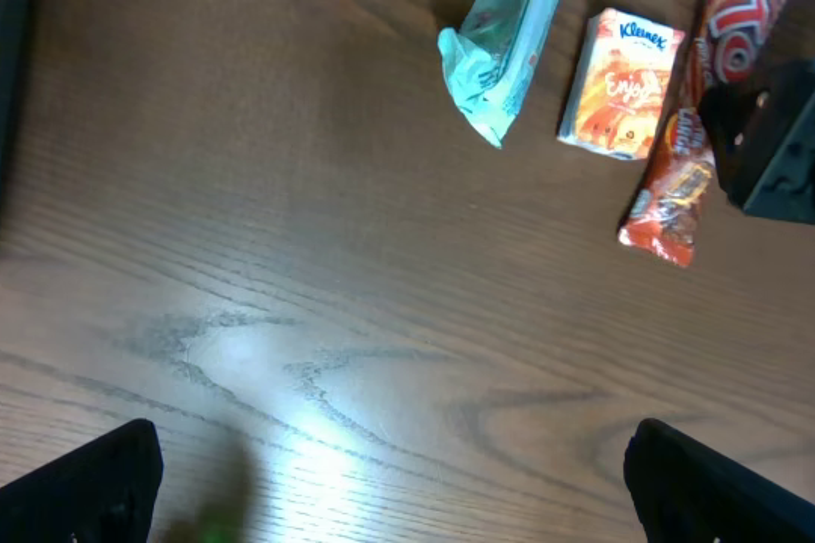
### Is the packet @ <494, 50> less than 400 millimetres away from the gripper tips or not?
Yes.

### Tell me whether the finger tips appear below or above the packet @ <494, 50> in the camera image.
Below.

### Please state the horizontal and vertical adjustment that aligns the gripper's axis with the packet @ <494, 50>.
55 millimetres right / 64 millimetres up.

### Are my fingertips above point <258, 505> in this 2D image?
Yes.

